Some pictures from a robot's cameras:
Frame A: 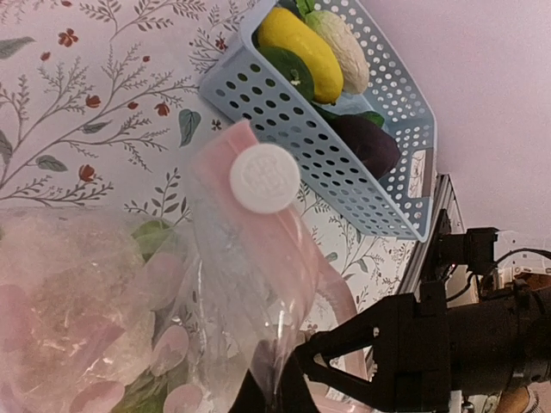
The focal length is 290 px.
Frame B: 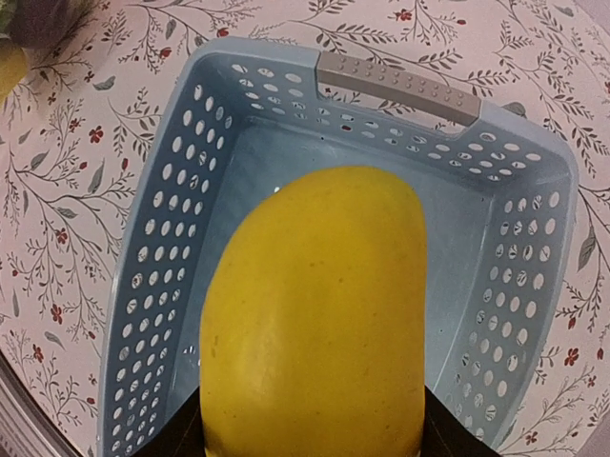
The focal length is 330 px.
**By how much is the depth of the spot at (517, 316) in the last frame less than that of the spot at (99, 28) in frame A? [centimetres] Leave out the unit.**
3.2

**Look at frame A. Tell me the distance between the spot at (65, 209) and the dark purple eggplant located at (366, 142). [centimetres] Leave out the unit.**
26.3

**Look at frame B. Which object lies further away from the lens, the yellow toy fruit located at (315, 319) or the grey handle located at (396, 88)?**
grey handle

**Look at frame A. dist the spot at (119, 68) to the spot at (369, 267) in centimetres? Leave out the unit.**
35.7

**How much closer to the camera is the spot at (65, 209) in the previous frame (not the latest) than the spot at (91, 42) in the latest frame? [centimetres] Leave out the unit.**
8.5

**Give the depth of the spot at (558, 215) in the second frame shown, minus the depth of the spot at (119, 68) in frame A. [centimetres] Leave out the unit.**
-5.8

